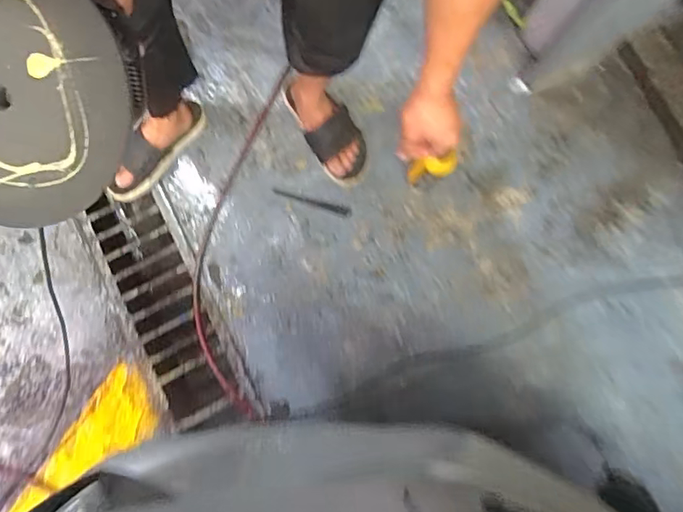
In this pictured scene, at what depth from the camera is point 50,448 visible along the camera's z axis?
1.05 m

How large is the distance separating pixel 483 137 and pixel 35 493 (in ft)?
3.98

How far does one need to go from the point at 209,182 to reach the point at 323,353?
45.2cm

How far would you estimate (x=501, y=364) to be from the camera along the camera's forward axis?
1.12 m

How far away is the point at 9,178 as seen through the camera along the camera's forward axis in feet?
0.93

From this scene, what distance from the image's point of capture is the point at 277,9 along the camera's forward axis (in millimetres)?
1200

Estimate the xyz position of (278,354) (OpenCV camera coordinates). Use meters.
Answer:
(-0.135, 0.205, 1.098)

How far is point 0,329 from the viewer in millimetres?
1081

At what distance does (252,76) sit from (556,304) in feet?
2.70

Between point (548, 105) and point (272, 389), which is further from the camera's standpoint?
point (548, 105)

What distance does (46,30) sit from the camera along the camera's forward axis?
0.26 metres

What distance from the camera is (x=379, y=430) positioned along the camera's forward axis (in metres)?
0.81

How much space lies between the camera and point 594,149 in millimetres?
1230

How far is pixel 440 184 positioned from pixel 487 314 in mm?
291

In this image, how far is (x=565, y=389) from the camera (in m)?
1.12

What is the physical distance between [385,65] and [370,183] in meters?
0.27

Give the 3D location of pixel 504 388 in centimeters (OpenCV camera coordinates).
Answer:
(32.5, 26.4, 111.3)

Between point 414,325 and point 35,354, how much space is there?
815mm

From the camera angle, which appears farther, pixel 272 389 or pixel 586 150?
pixel 586 150

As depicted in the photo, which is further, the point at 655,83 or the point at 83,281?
the point at 655,83

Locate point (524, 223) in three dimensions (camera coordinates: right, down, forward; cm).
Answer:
(39.3, -7.2, 118.6)
